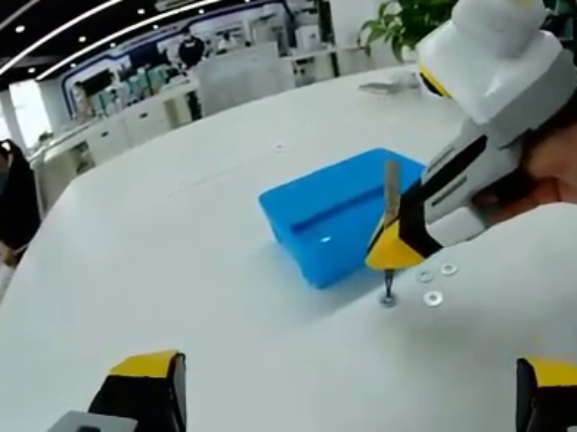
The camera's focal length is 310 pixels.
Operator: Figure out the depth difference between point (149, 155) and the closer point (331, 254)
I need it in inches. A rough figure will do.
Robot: Around 23 inches deeper.
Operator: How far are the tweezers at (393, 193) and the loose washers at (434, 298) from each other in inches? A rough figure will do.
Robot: 4 inches
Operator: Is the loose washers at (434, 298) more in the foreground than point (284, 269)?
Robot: yes
